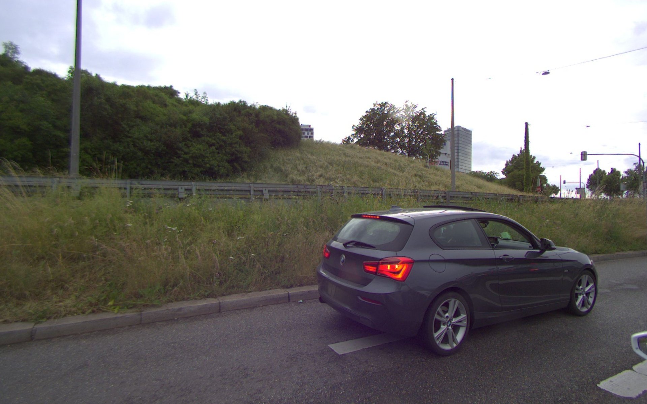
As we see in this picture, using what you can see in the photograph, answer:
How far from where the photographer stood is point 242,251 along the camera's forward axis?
5.76 metres

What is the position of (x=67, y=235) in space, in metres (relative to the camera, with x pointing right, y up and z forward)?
(-3.75, -0.43, 4.81)

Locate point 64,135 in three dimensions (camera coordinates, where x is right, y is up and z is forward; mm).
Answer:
(-14358, 3646, 18214)

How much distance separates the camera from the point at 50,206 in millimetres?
5767

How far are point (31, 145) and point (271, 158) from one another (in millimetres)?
15719

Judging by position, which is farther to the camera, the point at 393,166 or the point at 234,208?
the point at 393,166

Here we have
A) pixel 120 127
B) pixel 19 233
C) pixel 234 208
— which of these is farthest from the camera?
pixel 120 127

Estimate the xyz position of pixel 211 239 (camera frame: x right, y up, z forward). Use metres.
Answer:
(-1.90, -0.55, 5.51)

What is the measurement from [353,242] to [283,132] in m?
31.4

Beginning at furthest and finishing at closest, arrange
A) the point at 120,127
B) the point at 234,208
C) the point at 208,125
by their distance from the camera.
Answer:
1. the point at 208,125
2. the point at 120,127
3. the point at 234,208

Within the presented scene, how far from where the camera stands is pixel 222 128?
24563mm

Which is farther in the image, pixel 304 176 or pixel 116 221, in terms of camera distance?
pixel 304 176

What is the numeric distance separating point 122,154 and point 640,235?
80.6 ft

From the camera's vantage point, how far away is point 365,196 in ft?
31.7

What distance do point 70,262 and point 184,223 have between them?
6.59 ft

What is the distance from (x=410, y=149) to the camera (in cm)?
5139

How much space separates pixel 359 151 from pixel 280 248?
110ft

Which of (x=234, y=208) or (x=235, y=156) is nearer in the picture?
(x=234, y=208)

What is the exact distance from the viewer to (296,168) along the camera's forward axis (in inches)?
1097

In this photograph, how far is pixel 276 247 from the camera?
5816 millimetres

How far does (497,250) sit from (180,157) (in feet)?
69.1

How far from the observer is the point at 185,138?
72.5 feet

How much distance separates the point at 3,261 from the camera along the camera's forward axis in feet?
14.3
